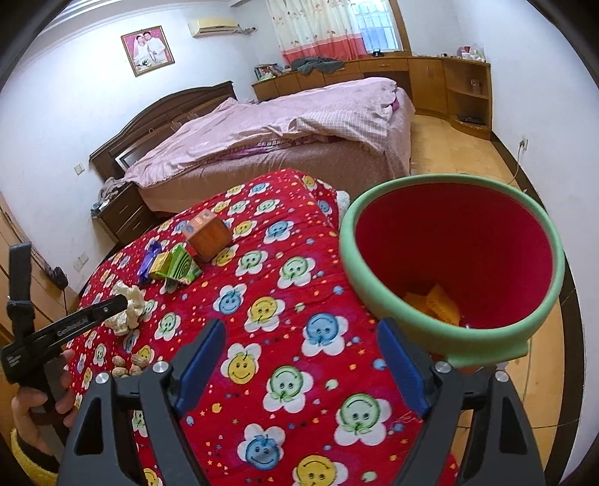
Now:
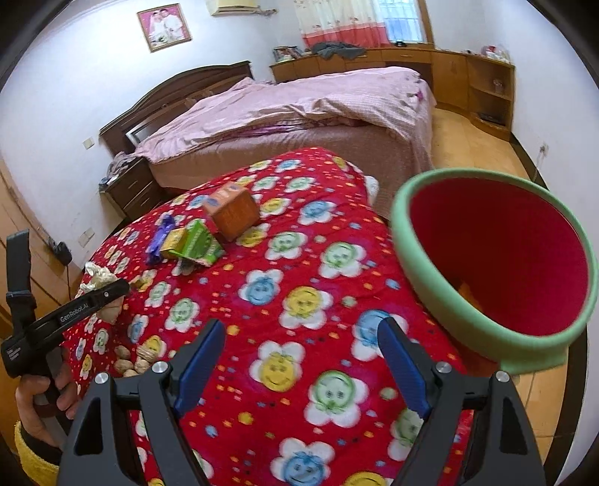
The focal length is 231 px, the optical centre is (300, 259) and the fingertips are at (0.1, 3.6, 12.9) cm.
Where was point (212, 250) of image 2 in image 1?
[191, 270]
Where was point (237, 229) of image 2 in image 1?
[212, 251]
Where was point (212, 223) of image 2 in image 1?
[190, 247]
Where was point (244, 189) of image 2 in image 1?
[215, 216]
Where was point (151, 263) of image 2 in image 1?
[142, 283]
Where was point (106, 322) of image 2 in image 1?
[105, 337]
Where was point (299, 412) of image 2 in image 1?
[258, 401]
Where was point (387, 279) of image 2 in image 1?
[335, 286]
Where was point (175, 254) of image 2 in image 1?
[161, 275]
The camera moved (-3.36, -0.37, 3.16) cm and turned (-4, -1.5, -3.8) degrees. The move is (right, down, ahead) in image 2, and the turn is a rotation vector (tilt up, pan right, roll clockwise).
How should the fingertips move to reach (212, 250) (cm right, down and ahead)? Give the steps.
Match in image 1: (191, 270)
Lens distortion: too large to triangulate
Estimated depth ≈ 24.2 cm
Right of the camera ≈ -9.7 cm
Down from the camera ≈ -1.0 cm
From the fingertips = (right, down, depth) − fingertips = (-9.7, -1.0, 24.2) − (0.1, 3.6, 12.9) = (-9.8, -4.6, 11.3) cm
Would the fingertips close on that exact spot? no
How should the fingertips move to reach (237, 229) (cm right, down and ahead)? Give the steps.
Match in image 1: (212, 251)
Lens distortion: too large to triangulate
Estimated depth ≈ 24.9 cm
Right of the camera ≈ -6.9 cm
Down from the camera ≈ -3.4 cm
From the fingertips = (right, down, depth) − fingertips = (-6.9, -3.4, 24.9) − (0.1, 3.6, 12.9) = (-7.0, -7.0, 12.0) cm
Would the fingertips close on that exact spot? no
